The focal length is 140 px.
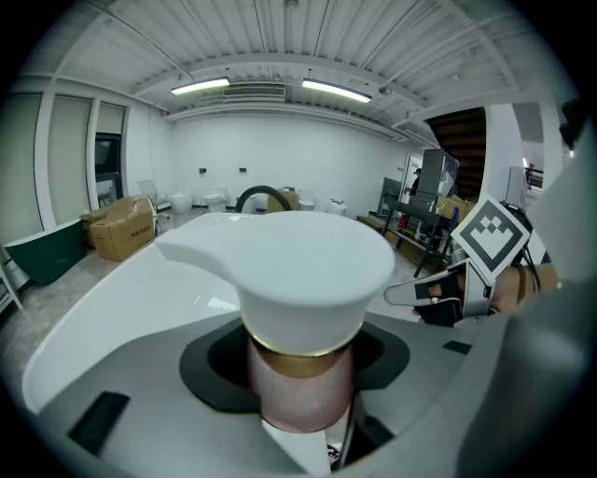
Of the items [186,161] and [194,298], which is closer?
[194,298]

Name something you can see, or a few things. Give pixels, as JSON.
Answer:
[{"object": "pink pump bottle", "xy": [301, 397]}]

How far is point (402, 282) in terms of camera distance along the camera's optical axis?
1.423 m

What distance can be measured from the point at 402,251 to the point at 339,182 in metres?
2.295

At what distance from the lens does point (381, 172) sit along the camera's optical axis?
3.352 m

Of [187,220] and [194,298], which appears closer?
[194,298]

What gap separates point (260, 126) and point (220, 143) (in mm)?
1123

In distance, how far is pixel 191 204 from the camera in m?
3.271

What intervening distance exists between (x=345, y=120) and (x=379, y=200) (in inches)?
91.88

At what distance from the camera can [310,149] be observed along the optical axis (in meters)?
3.138

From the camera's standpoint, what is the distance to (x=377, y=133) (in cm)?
283.7

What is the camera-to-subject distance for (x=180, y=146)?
2790 mm

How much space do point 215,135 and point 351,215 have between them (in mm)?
4295

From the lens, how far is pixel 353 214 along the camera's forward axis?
3.832m

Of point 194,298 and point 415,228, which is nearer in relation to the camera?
point 194,298

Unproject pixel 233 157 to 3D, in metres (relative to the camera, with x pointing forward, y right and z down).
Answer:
(3.114, -1.603, -2.156)

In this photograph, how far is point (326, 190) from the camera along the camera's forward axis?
3.559m

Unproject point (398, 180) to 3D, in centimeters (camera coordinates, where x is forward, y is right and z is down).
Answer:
(344.4, 306.3, -180.7)
